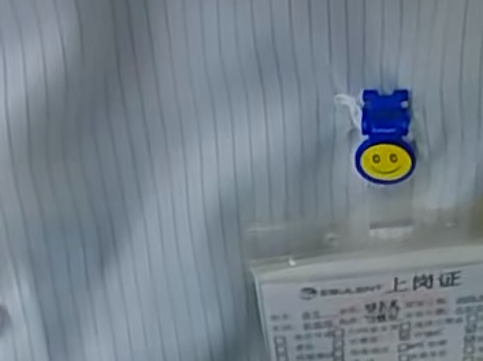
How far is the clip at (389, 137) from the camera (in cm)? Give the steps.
Edges: (384, 92), (386, 185)
Physical size ≈ 2.8 cm
Size in pixels = √((386 - 384)² + (185 - 92)²) = 93 px
Focal length ≈ 810 px
Distance = focal length · physical size / size in pixels = 810 · 2.8 / 93 = 24.4 cm
